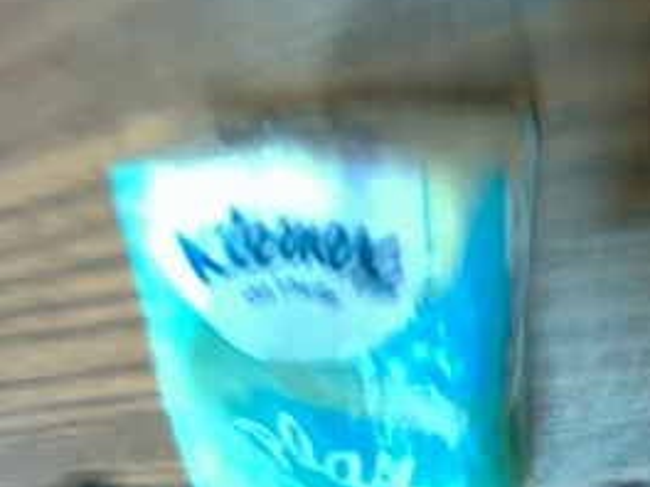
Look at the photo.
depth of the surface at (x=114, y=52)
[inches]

4.9 in or so.

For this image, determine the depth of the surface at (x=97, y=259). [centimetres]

I'd say 14.5 cm.

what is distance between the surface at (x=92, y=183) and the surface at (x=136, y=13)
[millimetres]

That's roughly 32 mm.

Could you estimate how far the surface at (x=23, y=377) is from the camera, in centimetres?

It's about 16.5 cm away.

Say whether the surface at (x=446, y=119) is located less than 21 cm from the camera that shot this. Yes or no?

Yes

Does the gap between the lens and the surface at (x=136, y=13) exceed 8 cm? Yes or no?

Yes

